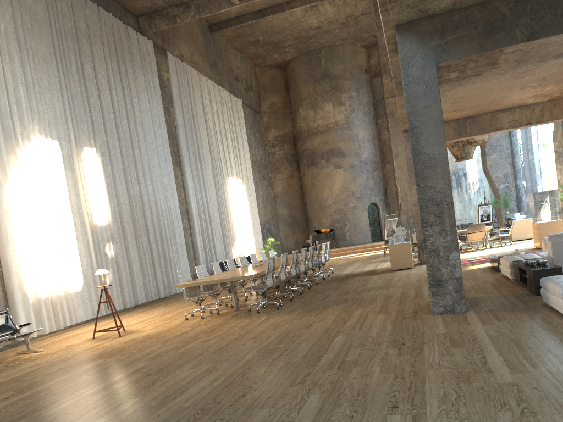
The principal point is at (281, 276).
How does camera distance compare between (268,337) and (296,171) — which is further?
(296,171)

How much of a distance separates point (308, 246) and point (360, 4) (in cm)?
1228

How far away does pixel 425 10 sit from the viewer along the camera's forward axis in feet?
19.5

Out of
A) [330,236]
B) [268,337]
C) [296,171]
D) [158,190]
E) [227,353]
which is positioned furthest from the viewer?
[296,171]

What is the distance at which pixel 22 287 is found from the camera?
999 centimetres

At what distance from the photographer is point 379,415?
11.2 ft

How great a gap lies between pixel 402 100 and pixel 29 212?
8.32m

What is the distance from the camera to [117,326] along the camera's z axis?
8.92m

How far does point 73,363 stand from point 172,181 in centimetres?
1071

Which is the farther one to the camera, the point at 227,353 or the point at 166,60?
the point at 166,60

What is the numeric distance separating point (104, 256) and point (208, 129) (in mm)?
9462

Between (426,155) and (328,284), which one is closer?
(426,155)

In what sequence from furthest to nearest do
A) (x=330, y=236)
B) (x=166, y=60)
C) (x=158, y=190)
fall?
(x=330, y=236) → (x=166, y=60) → (x=158, y=190)

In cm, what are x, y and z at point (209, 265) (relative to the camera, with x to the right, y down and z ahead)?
(-277, -41, 1864)

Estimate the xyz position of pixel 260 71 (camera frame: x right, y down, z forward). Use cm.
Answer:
(-122, -1208, 2852)

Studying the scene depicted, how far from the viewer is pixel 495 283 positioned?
8459mm

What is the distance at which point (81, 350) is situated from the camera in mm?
8041

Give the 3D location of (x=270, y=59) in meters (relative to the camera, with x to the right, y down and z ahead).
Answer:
(-0.64, -12.41, 27.65)

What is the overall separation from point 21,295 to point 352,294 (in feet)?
22.3

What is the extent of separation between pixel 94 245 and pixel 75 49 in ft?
16.9

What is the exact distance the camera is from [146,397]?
4.72 m

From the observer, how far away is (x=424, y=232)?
255 inches

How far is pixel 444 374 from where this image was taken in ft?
13.4
